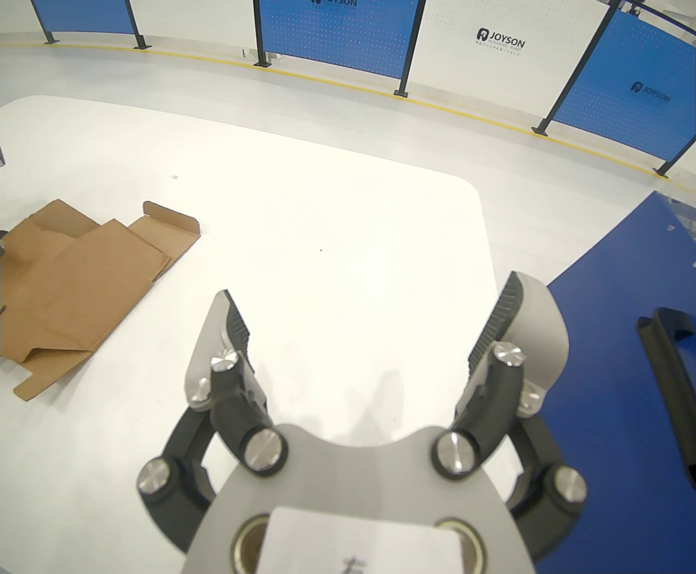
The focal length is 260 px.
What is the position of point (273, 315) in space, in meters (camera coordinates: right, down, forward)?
(-0.087, 0.044, 0.269)

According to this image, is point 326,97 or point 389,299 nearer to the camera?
point 389,299

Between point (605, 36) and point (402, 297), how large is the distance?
3277mm

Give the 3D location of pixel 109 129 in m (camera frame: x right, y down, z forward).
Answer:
(-0.451, -0.257, 0.424)

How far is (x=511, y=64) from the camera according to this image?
2324mm

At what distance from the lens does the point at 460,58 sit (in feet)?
7.841

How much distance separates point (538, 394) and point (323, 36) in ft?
11.096

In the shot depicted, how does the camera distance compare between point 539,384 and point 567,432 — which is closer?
point 539,384

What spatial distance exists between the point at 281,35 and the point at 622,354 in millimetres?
3531

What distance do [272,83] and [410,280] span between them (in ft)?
9.785

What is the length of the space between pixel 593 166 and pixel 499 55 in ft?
4.476

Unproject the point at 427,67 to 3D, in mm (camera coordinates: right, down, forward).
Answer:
(674, -2023, 2503)

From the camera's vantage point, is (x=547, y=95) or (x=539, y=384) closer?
(x=539, y=384)

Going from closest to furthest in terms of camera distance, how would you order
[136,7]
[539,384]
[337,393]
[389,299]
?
[539,384], [337,393], [389,299], [136,7]

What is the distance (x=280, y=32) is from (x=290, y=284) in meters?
3.366

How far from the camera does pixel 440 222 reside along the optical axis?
0.407 m

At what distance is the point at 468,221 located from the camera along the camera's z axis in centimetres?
41.9

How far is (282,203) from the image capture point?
376 millimetres

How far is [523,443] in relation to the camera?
73 millimetres

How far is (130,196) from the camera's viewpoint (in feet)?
1.104

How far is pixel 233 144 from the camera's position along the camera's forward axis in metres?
0.446

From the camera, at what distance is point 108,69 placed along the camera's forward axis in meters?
2.274

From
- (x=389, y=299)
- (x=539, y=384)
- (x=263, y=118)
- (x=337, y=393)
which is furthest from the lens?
(x=263, y=118)
